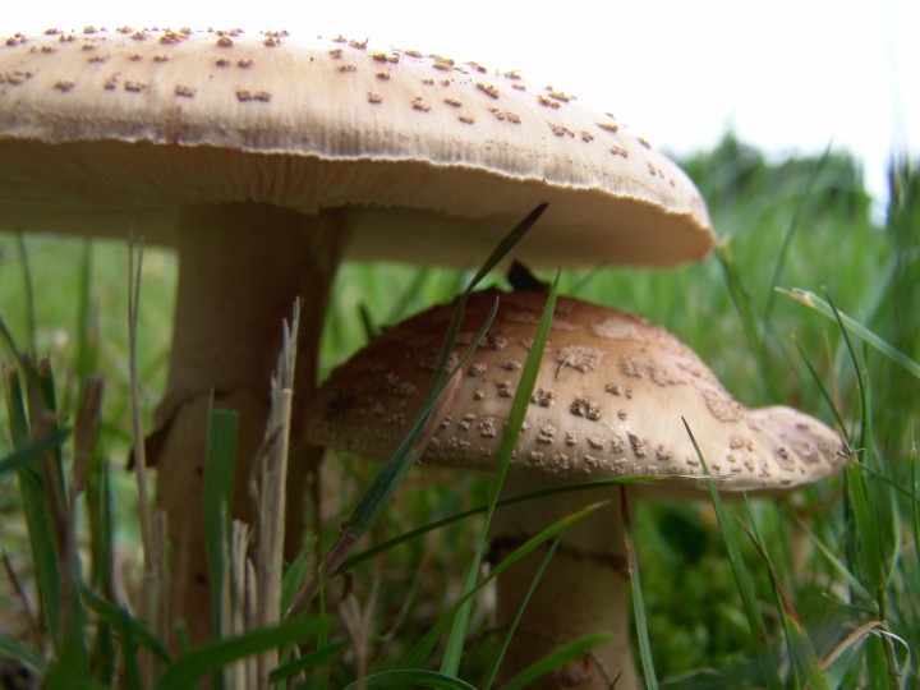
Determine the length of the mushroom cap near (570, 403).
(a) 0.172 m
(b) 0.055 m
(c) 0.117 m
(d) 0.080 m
(d)
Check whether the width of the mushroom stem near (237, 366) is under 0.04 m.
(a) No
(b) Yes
(b)
